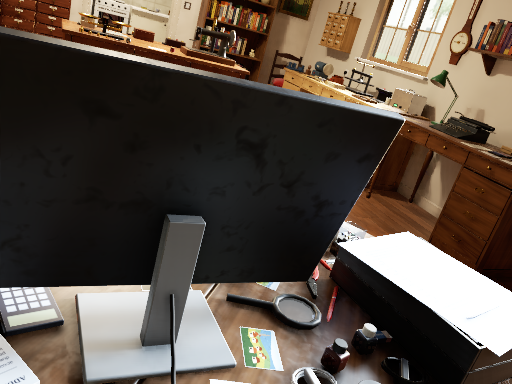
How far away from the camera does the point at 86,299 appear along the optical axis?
68.3 centimetres

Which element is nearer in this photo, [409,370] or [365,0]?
[409,370]

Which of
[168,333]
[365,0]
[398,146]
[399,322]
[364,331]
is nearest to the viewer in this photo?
[168,333]

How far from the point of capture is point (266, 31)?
5.84m

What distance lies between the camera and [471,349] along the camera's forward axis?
0.69 meters

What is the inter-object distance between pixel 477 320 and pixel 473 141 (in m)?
3.02

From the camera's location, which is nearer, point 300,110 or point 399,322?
point 300,110

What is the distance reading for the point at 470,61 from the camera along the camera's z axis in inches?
152.54

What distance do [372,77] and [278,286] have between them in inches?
164.75

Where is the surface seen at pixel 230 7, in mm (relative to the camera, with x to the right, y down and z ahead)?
(-316, -2290, 5494)

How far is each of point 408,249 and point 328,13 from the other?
18.444 feet

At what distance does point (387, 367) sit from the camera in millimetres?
719

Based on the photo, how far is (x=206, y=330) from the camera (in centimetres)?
69.0

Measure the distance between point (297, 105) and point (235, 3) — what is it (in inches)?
224.19

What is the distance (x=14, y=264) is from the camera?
1.847 ft

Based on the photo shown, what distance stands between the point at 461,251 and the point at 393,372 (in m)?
2.67

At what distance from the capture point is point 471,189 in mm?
3055

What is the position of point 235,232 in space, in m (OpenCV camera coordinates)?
(-0.031, 0.060, 0.660)

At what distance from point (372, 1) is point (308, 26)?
4.187 ft

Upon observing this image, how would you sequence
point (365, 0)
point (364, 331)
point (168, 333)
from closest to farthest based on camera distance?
point (168, 333)
point (364, 331)
point (365, 0)

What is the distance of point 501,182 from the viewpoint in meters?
2.87

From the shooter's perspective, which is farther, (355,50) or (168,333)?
(355,50)

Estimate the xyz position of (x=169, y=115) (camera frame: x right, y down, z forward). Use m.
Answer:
(-0.098, -0.086, 0.500)
